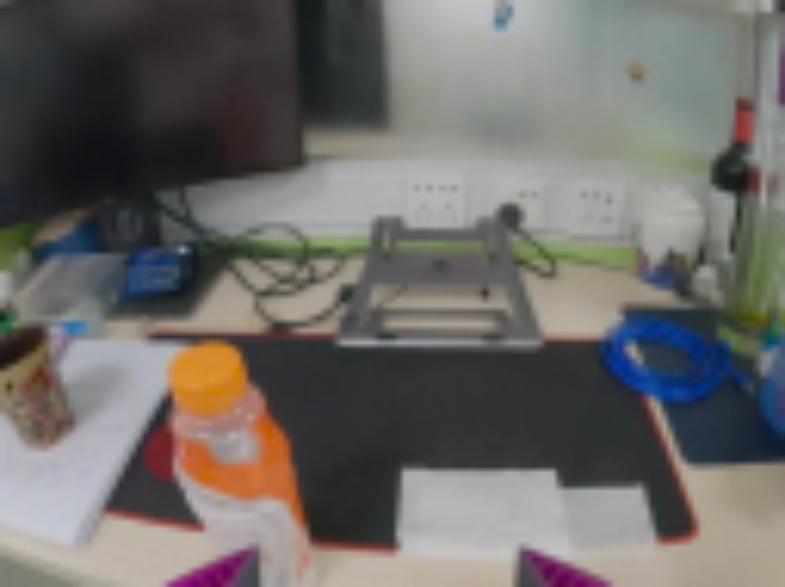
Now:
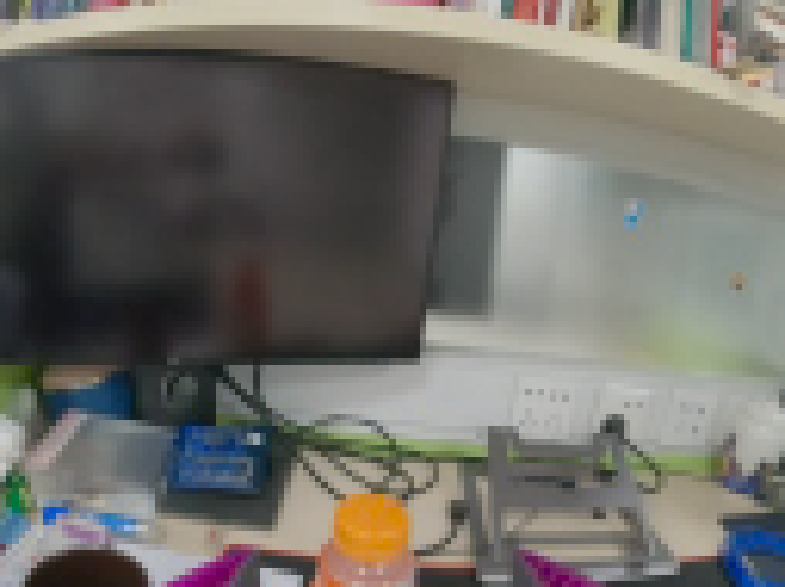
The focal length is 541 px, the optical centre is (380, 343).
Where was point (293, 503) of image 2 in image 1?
[215, 298]
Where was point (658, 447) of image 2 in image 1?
[566, 237]
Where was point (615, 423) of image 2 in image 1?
[510, 212]
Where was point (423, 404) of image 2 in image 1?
[330, 206]
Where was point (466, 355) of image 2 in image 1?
[356, 160]
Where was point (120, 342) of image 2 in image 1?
[70, 195]
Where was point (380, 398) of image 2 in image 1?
[292, 204]
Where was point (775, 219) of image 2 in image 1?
[675, 11]
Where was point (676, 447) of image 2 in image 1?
[587, 237]
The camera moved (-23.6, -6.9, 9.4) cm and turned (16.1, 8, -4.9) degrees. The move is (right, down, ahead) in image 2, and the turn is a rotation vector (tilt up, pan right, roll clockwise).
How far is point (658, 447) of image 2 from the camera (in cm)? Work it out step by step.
Same point in image 1: (566, 237)
Lens distortion: too large to triangulate
Depth ≈ 70.7 cm
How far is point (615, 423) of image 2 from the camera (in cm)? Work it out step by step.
Same point in image 1: (510, 212)
Lens distortion: too large to triangulate
Depth ≈ 67.6 cm
